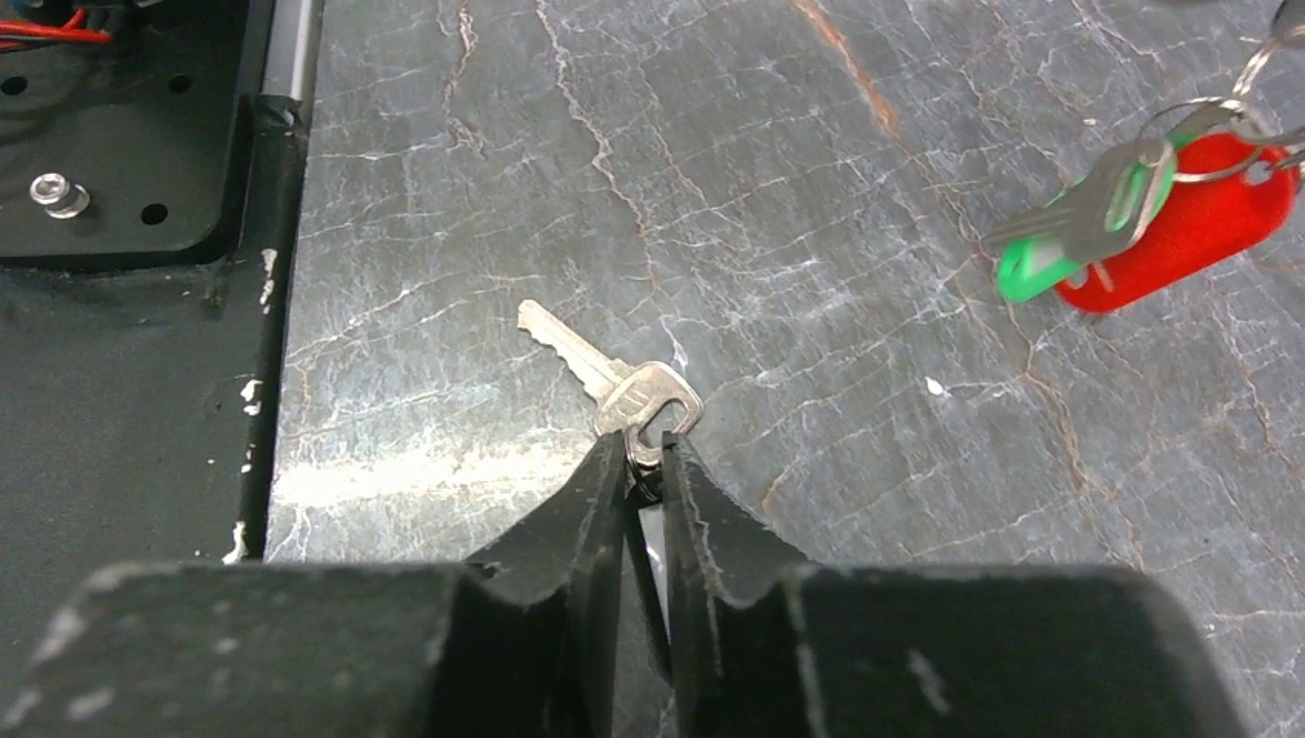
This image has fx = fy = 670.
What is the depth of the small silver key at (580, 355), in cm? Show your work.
True span ≈ 4.4 cm
Edges: (521, 305), (653, 416)
Span in the image = √((653 - 521)² + (416 - 305)²) = 172 px
Depth = focal length · true span / span in the image = 670 · 4.4 / 172 = 17.1 cm
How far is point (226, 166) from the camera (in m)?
0.166
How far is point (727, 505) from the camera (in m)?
0.101
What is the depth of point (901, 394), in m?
0.166
